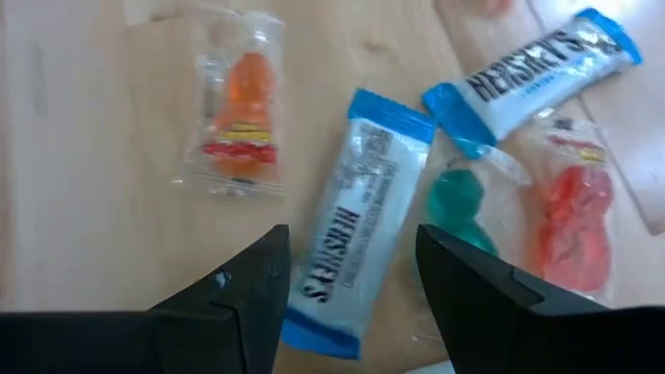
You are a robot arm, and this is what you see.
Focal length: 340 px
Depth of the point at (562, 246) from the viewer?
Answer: The z-distance from the camera to the point at (562, 246) is 12.0cm.
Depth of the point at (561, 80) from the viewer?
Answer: The z-distance from the camera to the point at (561, 80) is 13.0cm.
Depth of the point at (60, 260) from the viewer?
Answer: The z-distance from the camera to the point at (60, 260) is 11.3cm.
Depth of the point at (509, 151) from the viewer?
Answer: The z-distance from the camera to the point at (509, 151) is 12.9cm.
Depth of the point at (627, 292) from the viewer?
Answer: The z-distance from the camera to the point at (627, 292) is 12.1cm.
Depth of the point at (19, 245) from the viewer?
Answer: The z-distance from the camera to the point at (19, 245) is 11.4cm.
